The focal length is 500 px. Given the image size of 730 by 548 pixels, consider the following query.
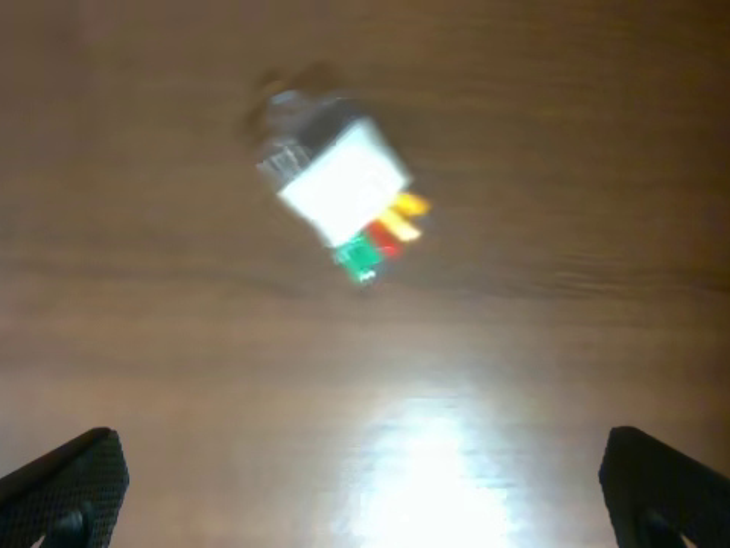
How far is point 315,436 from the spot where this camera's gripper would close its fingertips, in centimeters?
28.7

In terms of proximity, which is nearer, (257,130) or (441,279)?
(257,130)

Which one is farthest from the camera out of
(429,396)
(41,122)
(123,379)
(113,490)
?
(429,396)

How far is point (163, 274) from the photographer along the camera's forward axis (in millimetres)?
330

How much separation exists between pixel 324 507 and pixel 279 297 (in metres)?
0.168

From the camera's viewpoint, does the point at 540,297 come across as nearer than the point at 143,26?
No

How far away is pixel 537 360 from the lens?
384mm

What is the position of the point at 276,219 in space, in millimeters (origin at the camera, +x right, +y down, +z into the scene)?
(-61, -37, 336)

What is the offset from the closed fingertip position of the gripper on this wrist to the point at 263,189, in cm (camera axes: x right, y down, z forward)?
(-6.6, -9.1, 23.7)

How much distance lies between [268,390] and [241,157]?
16.4cm

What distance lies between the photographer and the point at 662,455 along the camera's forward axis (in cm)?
7.8

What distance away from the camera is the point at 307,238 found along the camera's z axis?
34.2 cm

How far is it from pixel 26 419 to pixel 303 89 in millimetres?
294

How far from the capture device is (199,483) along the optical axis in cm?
35.8

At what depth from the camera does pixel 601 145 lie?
36.5cm

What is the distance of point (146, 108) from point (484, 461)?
1.165ft

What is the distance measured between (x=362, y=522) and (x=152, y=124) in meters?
0.328

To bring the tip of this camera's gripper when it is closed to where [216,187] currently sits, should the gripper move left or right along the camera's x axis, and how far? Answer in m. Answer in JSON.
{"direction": "left", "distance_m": 0.097}

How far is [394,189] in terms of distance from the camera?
31.7 cm

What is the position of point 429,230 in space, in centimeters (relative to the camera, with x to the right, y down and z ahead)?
(4.6, -3.1, 35.5)

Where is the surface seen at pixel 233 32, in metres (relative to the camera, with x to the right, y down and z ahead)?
(-0.085, -0.155, 0.314)

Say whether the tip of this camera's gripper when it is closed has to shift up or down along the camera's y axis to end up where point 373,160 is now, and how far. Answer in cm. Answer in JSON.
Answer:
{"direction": "up", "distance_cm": 10.6}

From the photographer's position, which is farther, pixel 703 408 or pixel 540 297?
pixel 703 408

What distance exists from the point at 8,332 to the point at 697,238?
0.507 m

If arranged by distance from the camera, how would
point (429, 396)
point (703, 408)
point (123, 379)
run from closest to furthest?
1. point (123, 379)
2. point (429, 396)
3. point (703, 408)

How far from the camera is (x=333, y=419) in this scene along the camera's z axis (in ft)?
1.202

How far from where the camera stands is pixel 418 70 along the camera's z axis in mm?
336
